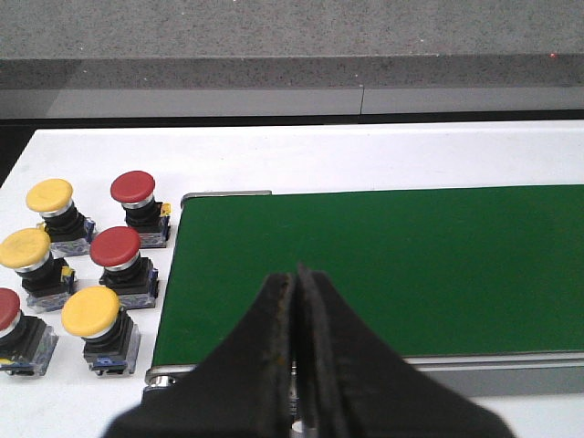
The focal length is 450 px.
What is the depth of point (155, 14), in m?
0.57
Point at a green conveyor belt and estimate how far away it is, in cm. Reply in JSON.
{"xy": [451, 271], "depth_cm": 33.2}
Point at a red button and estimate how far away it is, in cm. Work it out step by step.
Pixel: (132, 186)
Endpoints: (111, 187), (154, 187)
Size in the image = 154 - 111 = 43 px
True size ≈ 3.7 cm
Distance = focal length * true size / size in the image = 450 * 3.7 / 43 = 38.7 cm
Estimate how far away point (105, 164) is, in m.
0.52
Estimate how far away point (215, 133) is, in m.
0.56
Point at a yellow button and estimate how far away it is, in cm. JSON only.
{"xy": [25, 248], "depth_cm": 34.6}
